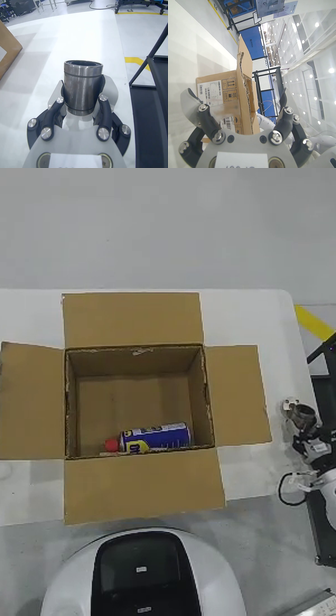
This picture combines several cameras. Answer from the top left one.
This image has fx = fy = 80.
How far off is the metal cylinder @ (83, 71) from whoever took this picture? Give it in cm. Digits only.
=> 8.4
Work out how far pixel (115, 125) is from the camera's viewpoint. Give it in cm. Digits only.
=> 8.0
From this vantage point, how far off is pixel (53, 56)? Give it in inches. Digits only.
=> 8.9
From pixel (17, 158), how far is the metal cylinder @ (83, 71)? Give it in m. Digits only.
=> 0.198
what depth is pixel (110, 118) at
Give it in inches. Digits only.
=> 2.8
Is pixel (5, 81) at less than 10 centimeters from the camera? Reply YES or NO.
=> NO
